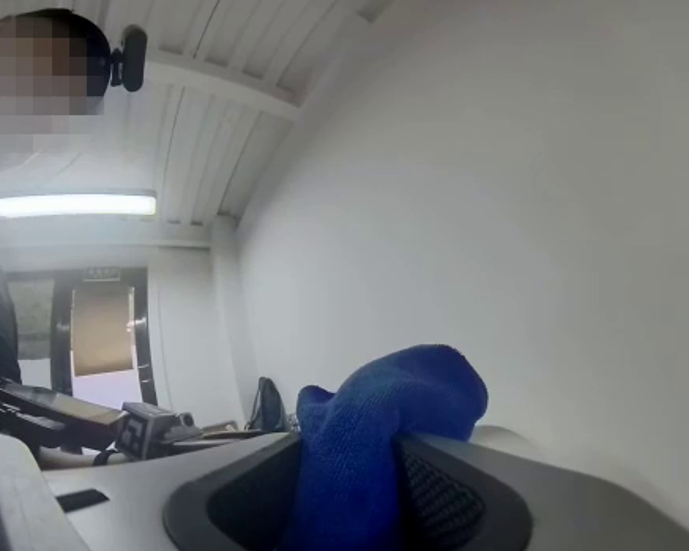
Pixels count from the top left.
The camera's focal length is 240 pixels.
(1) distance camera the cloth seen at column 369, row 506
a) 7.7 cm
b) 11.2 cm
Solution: a
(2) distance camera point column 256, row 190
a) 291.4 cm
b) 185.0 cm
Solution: b
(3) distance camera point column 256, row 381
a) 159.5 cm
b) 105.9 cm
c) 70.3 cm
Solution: a
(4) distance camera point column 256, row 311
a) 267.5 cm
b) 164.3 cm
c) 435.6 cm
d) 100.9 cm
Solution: b
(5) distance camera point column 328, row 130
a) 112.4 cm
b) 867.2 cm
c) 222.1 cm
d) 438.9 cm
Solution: a
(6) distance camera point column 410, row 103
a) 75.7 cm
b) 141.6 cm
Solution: a
